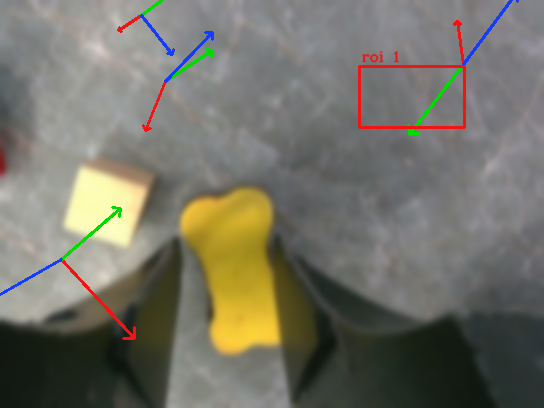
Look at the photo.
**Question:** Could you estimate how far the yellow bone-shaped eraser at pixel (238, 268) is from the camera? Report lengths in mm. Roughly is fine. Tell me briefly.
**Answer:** Estimated at 147 mm.

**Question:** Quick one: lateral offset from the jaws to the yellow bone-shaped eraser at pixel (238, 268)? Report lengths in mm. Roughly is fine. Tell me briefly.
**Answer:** Something like 5 mm right.

